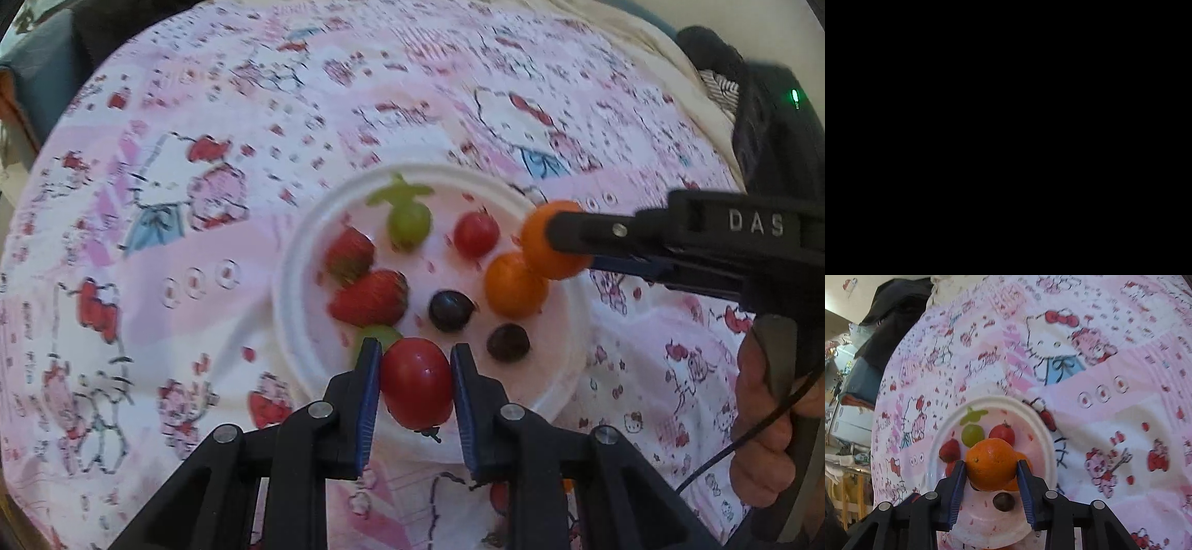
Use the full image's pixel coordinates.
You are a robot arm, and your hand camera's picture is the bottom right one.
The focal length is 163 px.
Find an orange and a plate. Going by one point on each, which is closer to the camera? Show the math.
Orange: pixel (991, 463), depth ≈ 11.3 cm
Plate: pixel (1046, 448), depth ≈ 15.6 cm
Compare the depths: 11.3 < 15.6
Closer: orange
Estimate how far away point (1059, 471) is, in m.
0.15
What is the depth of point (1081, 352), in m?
0.16
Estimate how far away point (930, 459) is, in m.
0.25
